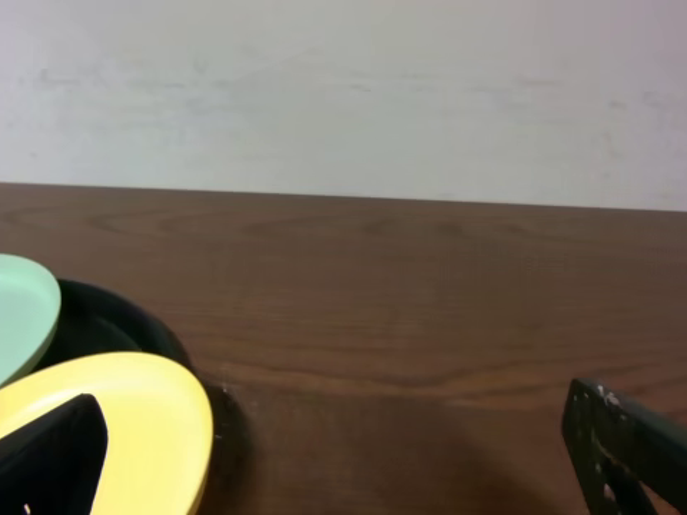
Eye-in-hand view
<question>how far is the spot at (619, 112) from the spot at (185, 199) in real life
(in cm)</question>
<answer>52.6</answer>
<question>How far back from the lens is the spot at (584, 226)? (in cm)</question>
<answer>55.3</answer>
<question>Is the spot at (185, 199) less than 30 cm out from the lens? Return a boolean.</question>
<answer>false</answer>
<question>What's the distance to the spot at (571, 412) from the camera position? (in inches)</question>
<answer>3.7</answer>
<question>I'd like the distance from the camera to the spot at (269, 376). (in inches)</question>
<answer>13.0</answer>
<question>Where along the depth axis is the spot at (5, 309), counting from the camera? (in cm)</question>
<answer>35.8</answer>
